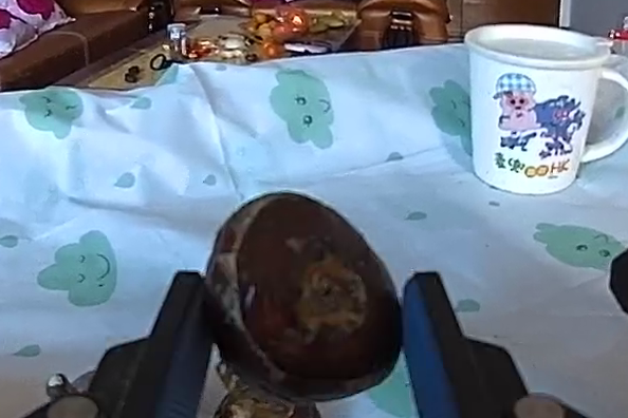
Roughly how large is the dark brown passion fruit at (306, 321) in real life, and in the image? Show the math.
Actual size ~ 3.9 cm
Edge pixels: (281, 191), (322, 401)
Size in the image = sqrt((322 - 281)**2 + (401 - 191)**2) = 214 px
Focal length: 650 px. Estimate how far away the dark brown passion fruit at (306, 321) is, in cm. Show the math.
Distance from the camera = focal length * actual size / size in the image = 650 * 3.9 / 214 = 11.8 cm
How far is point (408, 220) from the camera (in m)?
0.377
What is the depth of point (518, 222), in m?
0.375
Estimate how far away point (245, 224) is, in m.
0.114
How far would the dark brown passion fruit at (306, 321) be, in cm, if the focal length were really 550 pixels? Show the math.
Distance from the camera = focal length * actual size / size in the image = 550 * 3.9 / 214 = 10.0 cm
